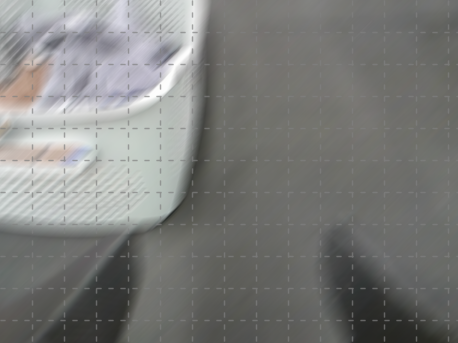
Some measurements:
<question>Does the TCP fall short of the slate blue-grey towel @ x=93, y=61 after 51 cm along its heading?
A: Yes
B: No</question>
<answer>B</answer>
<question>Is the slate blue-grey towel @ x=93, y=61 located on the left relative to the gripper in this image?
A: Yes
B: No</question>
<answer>A</answer>
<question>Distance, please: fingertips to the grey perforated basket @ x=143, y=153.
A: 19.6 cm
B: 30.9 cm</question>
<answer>A</answer>
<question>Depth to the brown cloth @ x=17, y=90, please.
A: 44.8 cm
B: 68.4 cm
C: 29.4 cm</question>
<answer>A</answer>
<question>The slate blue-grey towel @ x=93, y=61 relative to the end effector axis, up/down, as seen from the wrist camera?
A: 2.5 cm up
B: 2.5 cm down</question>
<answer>A</answer>
